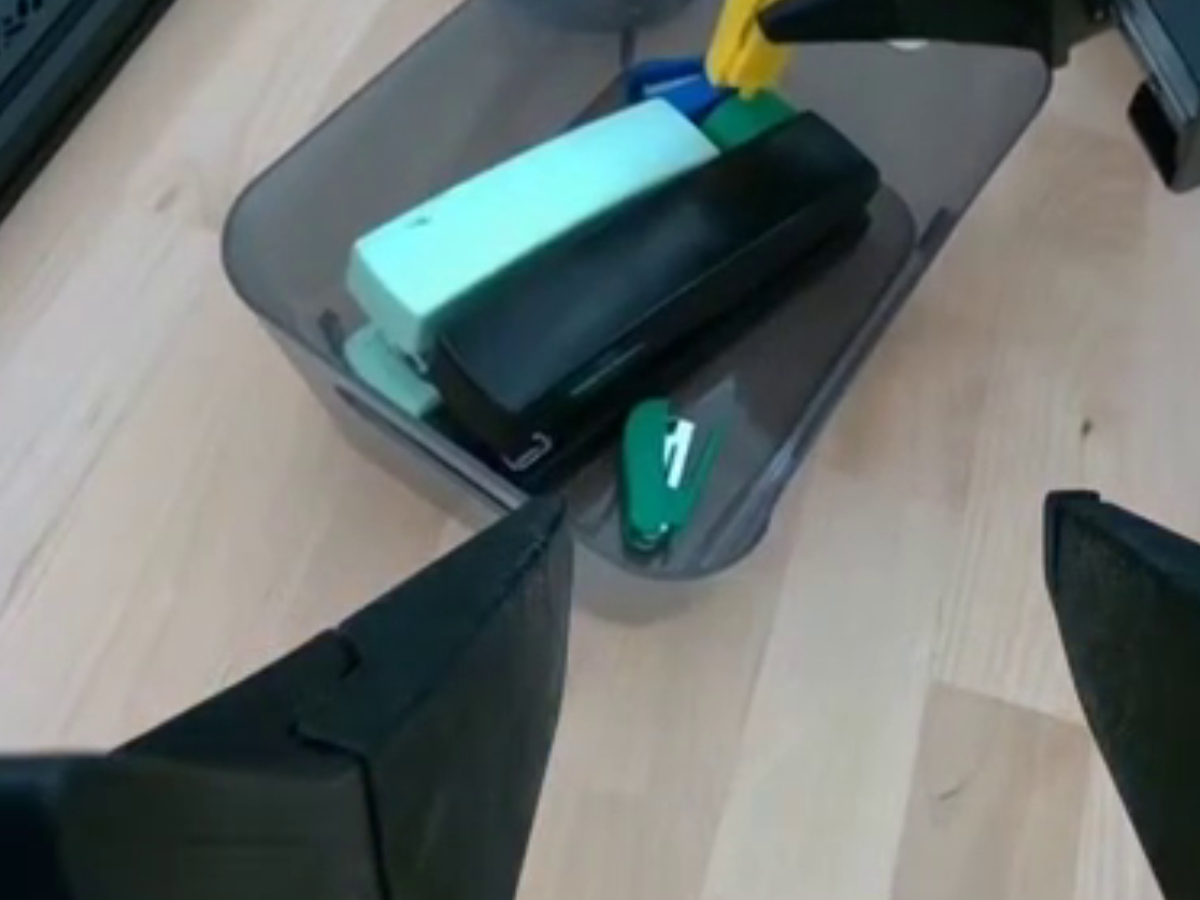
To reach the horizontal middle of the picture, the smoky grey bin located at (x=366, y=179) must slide right.
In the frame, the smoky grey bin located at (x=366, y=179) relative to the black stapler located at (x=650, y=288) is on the left.
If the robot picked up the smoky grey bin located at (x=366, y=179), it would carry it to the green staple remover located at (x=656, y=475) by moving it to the right in the frame.
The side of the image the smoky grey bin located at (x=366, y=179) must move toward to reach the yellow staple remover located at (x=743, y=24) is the right.
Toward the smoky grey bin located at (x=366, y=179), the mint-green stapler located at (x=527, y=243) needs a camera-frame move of 3.8 cm left, 1.5 cm up and 0.9 cm back.
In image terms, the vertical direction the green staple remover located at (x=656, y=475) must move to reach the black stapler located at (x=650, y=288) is up.
